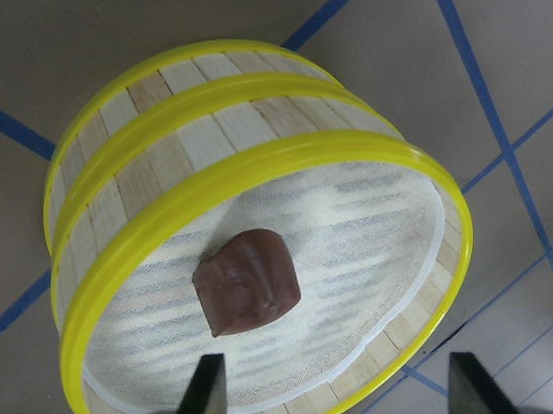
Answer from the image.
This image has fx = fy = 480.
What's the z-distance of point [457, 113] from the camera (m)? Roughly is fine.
0.38 metres
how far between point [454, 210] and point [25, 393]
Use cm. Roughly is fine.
34 centimetres
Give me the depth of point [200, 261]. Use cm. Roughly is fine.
24 centimetres
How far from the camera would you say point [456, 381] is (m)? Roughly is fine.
0.14 metres
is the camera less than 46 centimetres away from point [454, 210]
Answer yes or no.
yes
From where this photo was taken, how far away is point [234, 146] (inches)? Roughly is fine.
7 inches
